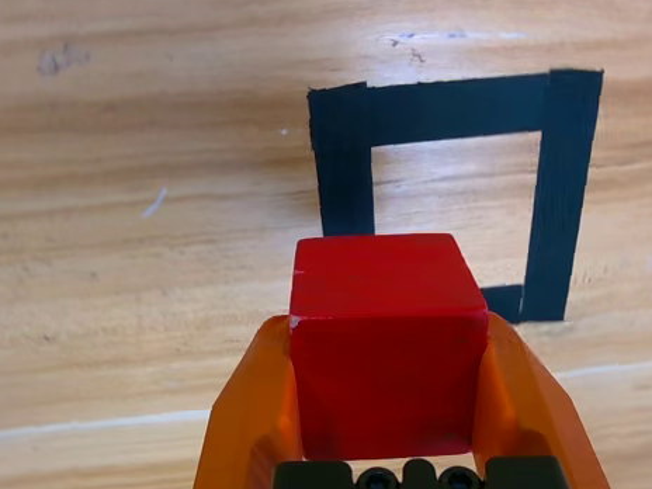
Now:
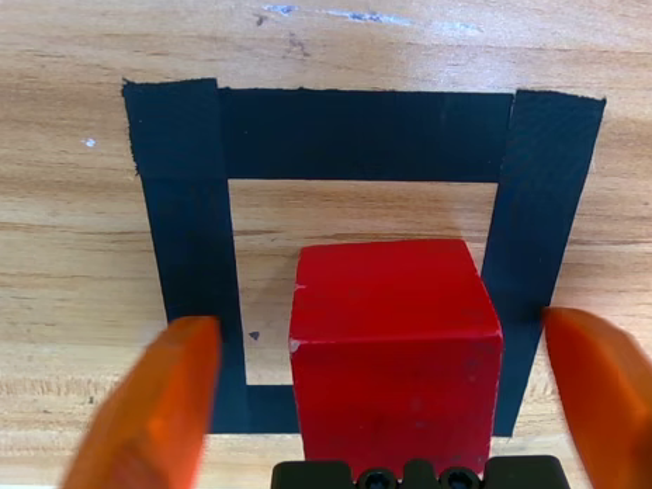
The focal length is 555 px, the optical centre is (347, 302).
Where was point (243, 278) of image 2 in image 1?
[378, 216]
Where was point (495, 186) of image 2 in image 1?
[540, 133]
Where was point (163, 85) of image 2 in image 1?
[333, 89]
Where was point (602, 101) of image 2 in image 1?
[601, 72]
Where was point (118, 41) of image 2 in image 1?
[308, 65]
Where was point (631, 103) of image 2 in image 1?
[619, 70]
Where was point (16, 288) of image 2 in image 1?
[222, 242]
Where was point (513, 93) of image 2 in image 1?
[547, 72]
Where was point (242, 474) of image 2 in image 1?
hidden
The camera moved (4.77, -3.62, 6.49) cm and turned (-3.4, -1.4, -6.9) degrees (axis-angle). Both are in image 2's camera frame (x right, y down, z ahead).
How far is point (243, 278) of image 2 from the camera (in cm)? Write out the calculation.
Same point in image 1: (378, 216)
Lens distortion: small
Without the rotation = (378, 216) rotated by (3.4, 1.4, 6.9) degrees = (404, 187)
Shift in x = 404 - 243 = 161 px
Pixels from centre = 404 - 347 = 57 px
Depth = (focal length * move right - pixels from centre * move ahead) / shift = (555 * 4.77 - 57 * 6.49) / 161 = (2647.35 - 369.93) / 161 = 2277.42 / 161 = 14.1 cm
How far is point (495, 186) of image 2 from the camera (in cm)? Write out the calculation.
Same point in image 1: (540, 133)
Lens distortion: small
Without the rotation = (540, 133) rotated by (3.4, 1.4, 6.9) degrees = (581, 121)
Shift in x = 581 - 495 = 86 px
Pixels from centre = 581 - 347 = 234 px
Depth = (focal length * move right - pixels from centre * move ahead) / shift = (555 * 4.77 - 234 * 6.49) / 86 = (2647.35 - 1518.66) / 86 = 1128.69 / 86 = 13.1 cm
